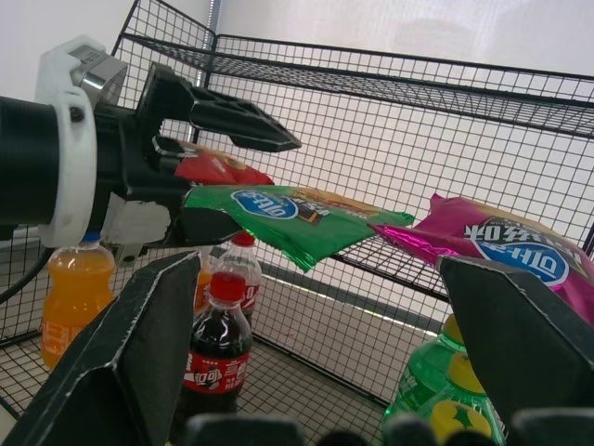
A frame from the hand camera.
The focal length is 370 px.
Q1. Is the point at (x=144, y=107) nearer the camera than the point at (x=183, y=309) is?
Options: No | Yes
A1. No

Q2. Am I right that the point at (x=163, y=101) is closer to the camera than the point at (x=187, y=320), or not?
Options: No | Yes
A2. No

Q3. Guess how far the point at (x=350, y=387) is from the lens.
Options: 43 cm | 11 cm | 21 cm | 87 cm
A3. 43 cm

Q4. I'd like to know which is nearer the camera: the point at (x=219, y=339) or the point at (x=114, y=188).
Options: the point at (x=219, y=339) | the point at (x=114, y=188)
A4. the point at (x=114, y=188)

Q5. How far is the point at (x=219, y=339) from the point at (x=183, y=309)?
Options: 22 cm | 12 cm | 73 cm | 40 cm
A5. 22 cm

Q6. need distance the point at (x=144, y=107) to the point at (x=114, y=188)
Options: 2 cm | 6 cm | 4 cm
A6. 4 cm

